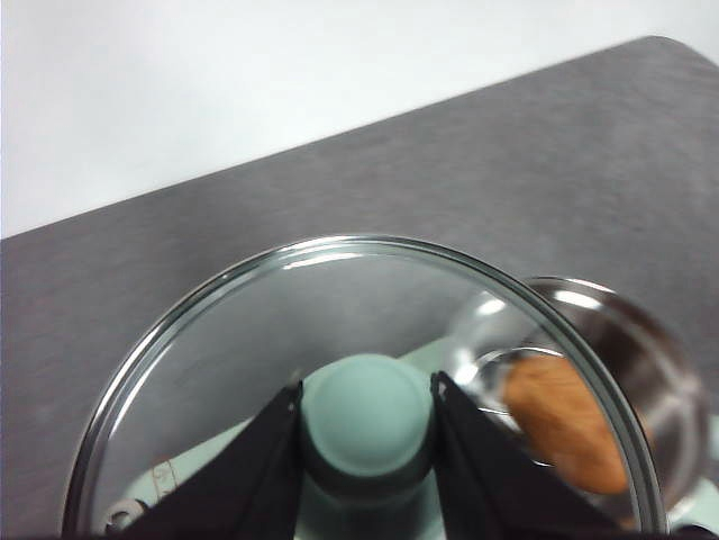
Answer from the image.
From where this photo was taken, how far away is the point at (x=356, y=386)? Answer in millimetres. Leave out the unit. 109
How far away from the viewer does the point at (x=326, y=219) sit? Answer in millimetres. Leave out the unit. 545
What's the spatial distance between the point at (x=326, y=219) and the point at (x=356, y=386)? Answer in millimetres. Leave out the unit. 444
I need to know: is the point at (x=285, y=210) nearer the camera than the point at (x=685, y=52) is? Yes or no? yes
